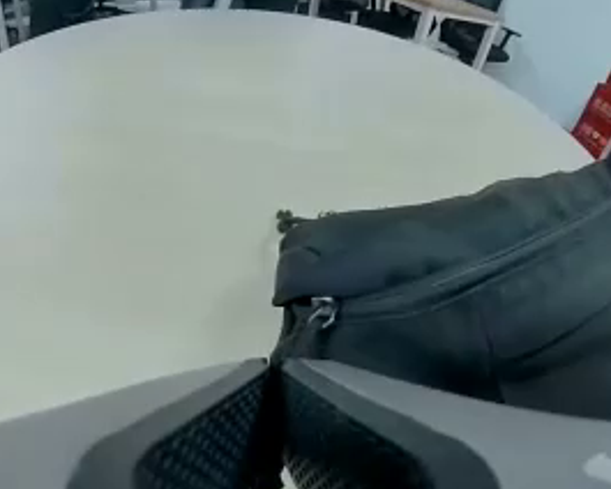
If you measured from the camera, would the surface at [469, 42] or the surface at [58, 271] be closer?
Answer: The surface at [58, 271].
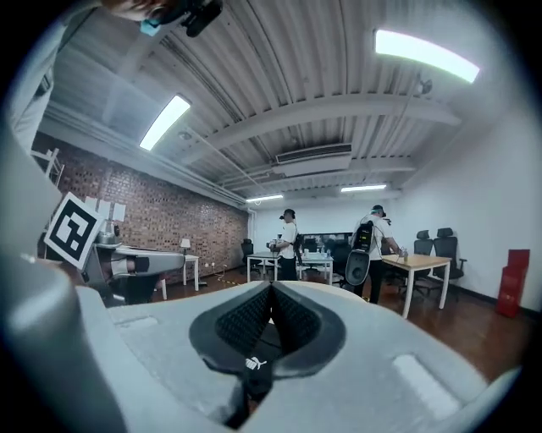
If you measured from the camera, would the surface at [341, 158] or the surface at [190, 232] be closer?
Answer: The surface at [341, 158].
